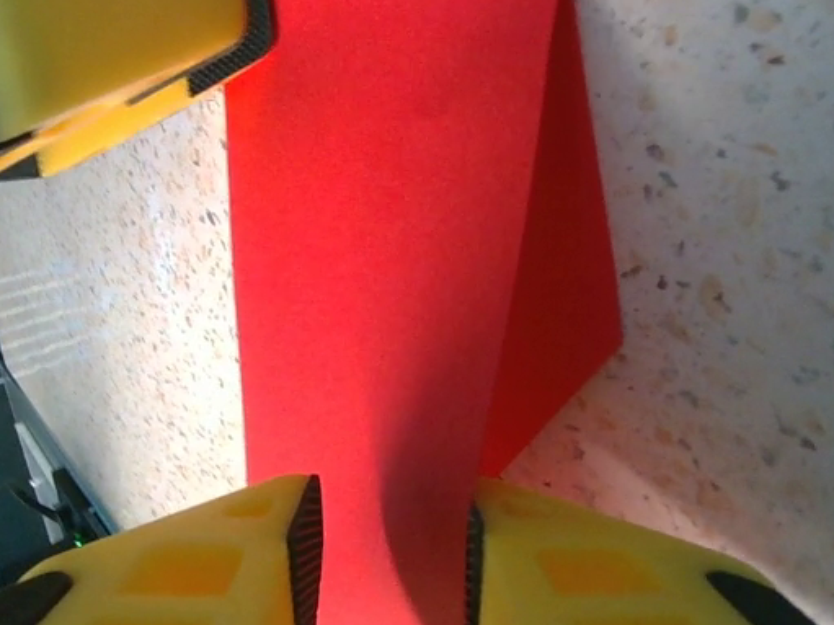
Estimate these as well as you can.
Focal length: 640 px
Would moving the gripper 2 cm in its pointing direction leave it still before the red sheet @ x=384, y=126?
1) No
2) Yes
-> 2
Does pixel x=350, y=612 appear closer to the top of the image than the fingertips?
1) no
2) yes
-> 1
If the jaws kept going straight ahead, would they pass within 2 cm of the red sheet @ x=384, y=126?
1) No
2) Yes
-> 1
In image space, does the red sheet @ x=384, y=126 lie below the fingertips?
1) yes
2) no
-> 2
